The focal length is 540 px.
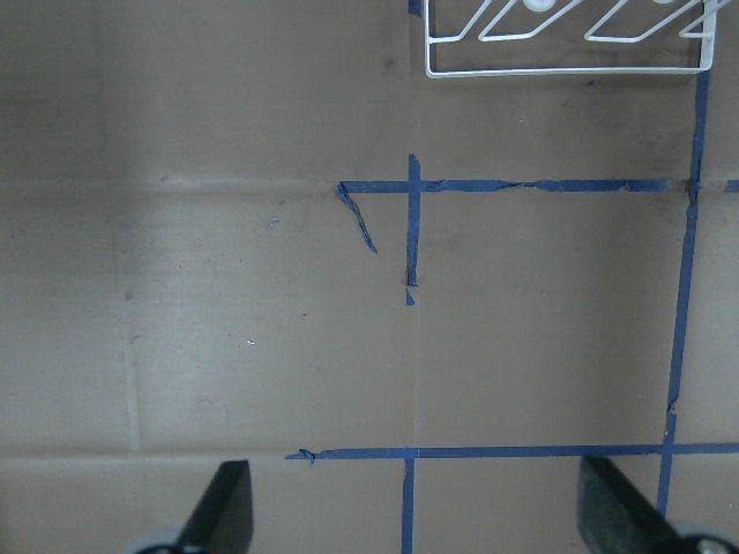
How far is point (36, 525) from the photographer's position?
49.6cm

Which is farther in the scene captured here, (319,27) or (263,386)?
(263,386)

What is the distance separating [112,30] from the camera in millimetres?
424

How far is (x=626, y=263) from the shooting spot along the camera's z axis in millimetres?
465

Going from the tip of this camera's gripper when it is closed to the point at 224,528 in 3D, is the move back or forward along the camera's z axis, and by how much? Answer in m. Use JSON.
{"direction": "back", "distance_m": 0.040}

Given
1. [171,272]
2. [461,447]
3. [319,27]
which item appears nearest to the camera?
[319,27]

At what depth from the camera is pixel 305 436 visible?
1.593ft

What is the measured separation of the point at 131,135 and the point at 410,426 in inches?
13.57

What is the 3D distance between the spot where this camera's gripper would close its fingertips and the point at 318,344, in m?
0.32

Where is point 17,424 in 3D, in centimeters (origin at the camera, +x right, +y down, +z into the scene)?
(-31.7, 13.2, 47.9)

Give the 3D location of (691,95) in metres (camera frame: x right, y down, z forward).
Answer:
(0.264, -0.150, 0.442)

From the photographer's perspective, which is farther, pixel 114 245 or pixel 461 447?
pixel 461 447

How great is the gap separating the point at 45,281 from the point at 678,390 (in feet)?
1.85

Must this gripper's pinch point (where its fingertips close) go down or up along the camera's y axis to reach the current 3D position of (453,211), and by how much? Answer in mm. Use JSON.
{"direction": "up", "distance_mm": 113}

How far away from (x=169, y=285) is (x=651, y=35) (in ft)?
1.47

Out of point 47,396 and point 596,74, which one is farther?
point 47,396

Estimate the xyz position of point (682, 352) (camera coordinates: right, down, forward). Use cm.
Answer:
(27.8, 6.8, 47.9)

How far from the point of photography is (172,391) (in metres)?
0.48

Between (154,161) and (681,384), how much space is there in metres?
0.50

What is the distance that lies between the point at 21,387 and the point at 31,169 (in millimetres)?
192

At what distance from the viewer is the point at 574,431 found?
19.28 inches

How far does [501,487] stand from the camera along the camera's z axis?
19.59 inches

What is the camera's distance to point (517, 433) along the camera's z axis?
1.605 ft

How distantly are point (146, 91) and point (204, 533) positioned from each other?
408mm

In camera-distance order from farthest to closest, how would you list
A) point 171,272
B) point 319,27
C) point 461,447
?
point 461,447 > point 171,272 > point 319,27

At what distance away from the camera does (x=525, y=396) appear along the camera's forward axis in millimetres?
483

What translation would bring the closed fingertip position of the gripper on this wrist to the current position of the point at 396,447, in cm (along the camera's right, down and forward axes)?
(1.1, 9.7, 32.9)
